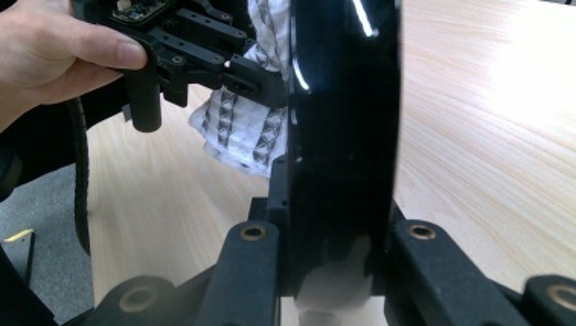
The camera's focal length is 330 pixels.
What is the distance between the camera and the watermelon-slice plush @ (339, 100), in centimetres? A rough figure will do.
can't see any watermelon-slice plush
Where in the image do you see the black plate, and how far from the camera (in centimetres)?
(342, 131), 6 cm
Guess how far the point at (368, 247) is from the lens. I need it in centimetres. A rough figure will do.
about 7 cm
